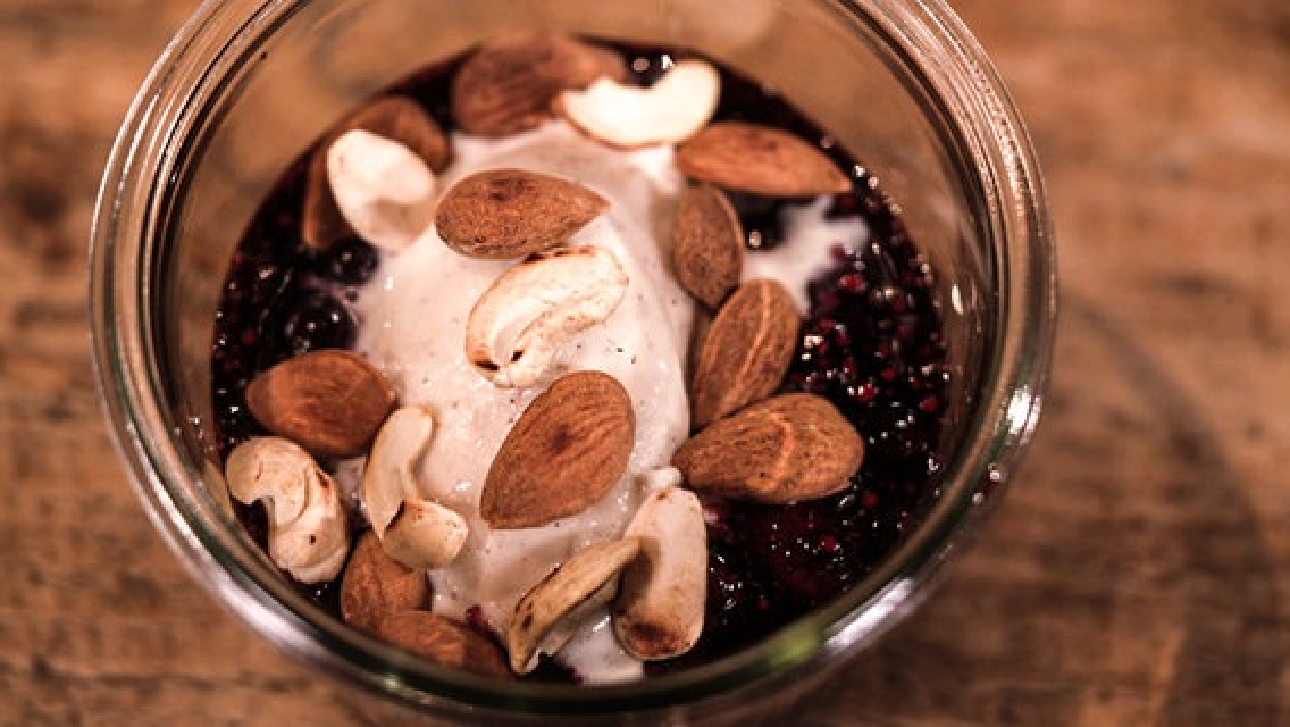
range to the spot at (103,480)	33.2 centimeters
the spot at (841,566) z distance from camera	27.4 centimeters
the dessert in jar distance from viewpoint	27.5 centimeters
measured distance the whole almond @ (775,453) to the cashew nut @ (664,578)	2.1 centimeters
camera depth of the cashew nut @ (664,578)	26.5 centimeters
farther one between the spot at (1120,17) and the whole almond @ (775,453)	The spot at (1120,17)
